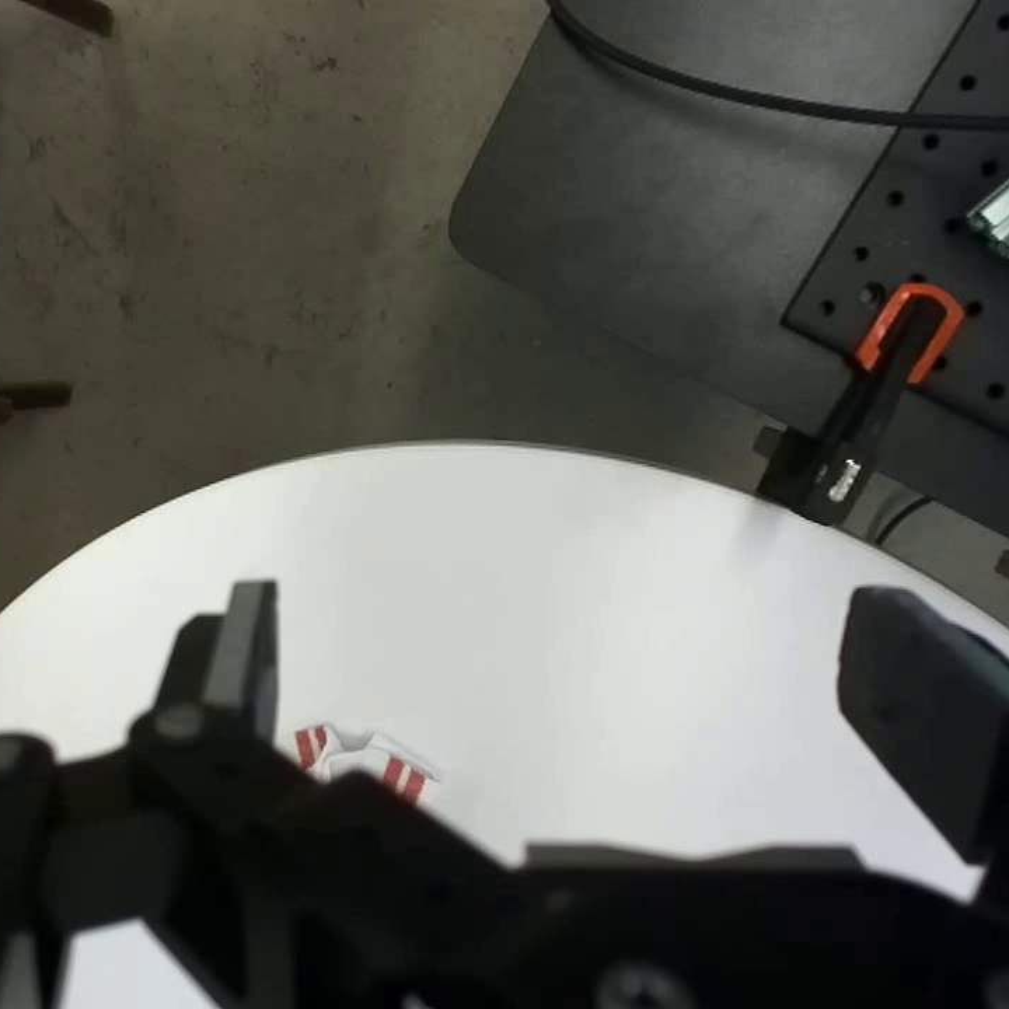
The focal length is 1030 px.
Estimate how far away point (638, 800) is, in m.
0.57
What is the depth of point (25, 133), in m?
1.65
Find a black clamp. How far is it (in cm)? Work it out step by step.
Location: (824, 470)
Edges: (795, 512), (926, 285)
Size in the image = √((926 - 795)² + (512 - 285)²) = 262 px
Real size ≈ 11.9 cm
Depth = focal length · real size / size in the image = 1030 · 11.9 / 262 = 46.8 cm
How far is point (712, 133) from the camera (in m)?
0.51
